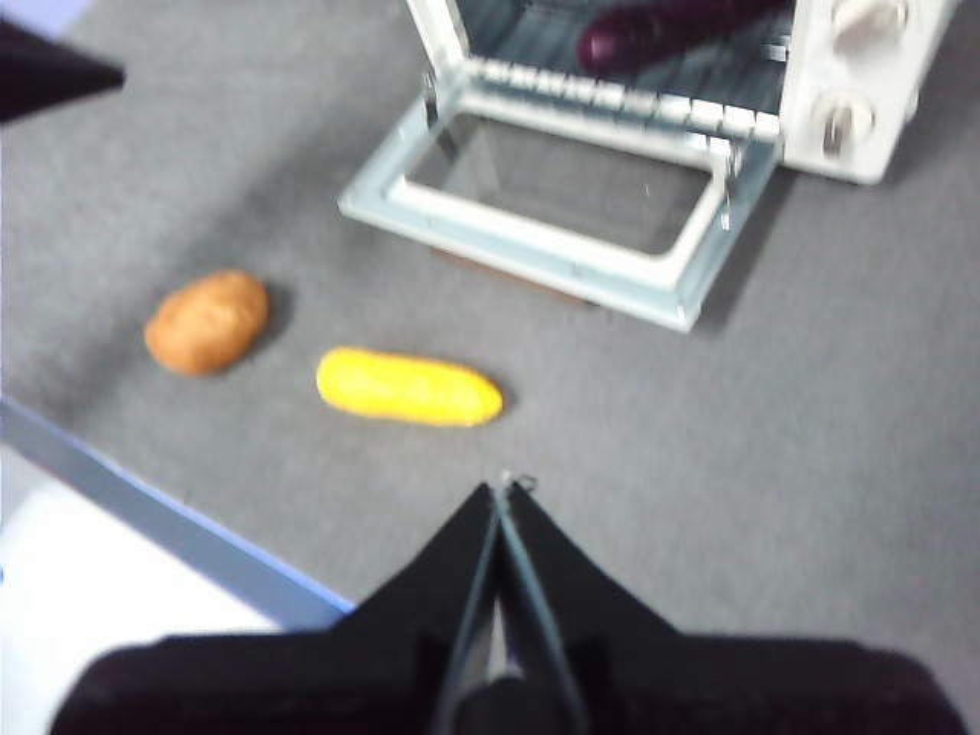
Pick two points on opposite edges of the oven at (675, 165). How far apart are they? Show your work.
Physical size: about 37.5 cm
Edge pixels: (365, 165), (887, 165)
Apparent size = 887 - 365 = 522 px
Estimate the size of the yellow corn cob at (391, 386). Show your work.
Physical size: about 13.1 cm
Edge pixels: (318, 375), (503, 404)
Apparent size = sqrt((503 - 318)^2 + (404 - 375)^2) = 187 px
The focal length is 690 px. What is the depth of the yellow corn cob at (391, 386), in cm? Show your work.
Distance = focal length * physical size / apparent size = 690 * 13.1 / 187 = 48.3 cm
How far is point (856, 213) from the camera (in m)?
0.49
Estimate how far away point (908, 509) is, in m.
0.40
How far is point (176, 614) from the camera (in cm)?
47.1
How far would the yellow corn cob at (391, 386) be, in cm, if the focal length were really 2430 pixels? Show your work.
Distance = focal length * physical size / apparent size = 2430 * 13.1 / 187 = 170.2 cm
